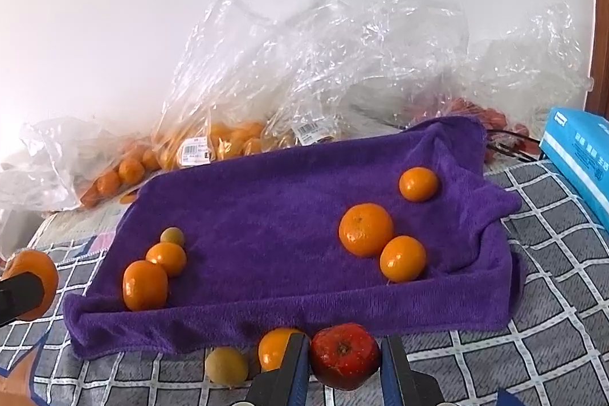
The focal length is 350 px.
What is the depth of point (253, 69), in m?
0.393
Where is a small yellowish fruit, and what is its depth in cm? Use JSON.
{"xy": [226, 365], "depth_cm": 20.4}
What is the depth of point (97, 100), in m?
0.440
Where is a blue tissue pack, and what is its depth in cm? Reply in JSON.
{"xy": [607, 173], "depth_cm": 24.1}
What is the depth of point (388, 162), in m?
0.356
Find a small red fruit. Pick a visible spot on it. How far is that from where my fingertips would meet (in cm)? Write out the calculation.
Where the fingertips would meet: at (347, 352), depth ~ 12.9 cm
Small red fruit: at (346, 355), depth ~ 10.8 cm
Forward = object depth - fingertip depth = 10.8 - 12.9 = -2.1 cm
Right of the fingertips ~ -0.1 cm
Down from the fingertips ~ -0.5 cm
Distance = sqrt(forward**2 + right**2 + down**2) = sqrt((-2.1)**2 + (-0.1)**2 + (-0.5)**2) = 2.2 cm
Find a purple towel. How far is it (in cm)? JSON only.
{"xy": [270, 221], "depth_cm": 32.2}
